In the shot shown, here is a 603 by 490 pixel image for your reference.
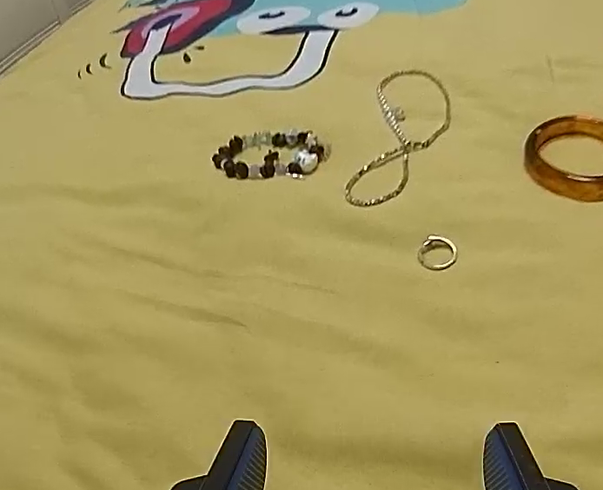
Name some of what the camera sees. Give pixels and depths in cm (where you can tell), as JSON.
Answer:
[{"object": "amber bangle", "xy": [581, 158]}, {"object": "beaded bracelet", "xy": [268, 154]}, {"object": "gold chain", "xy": [401, 139]}, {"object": "small gold ring", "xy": [438, 252]}, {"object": "yellow bedspread", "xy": [188, 313], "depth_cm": 29.0}]

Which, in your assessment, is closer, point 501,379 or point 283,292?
point 501,379

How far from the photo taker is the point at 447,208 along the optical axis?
0.299 meters

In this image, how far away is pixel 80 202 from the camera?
39.8cm

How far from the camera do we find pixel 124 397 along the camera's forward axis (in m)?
0.261

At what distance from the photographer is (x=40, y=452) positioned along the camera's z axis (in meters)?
0.248

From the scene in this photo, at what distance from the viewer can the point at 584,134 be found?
32.4cm

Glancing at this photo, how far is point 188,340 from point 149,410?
0.043 metres

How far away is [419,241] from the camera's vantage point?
286 mm

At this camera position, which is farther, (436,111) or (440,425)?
(436,111)

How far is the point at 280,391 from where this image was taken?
0.791 feet

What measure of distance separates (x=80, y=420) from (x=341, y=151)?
235 millimetres

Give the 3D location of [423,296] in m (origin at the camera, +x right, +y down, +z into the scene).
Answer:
(0.060, 0.025, 0.260)

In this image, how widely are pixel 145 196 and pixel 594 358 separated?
12.06 inches

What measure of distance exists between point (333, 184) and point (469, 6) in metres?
0.333

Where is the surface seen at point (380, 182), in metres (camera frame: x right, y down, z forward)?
(0.048, -0.039, 0.329)

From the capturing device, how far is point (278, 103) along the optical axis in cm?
42.8

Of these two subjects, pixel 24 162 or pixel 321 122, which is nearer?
pixel 321 122
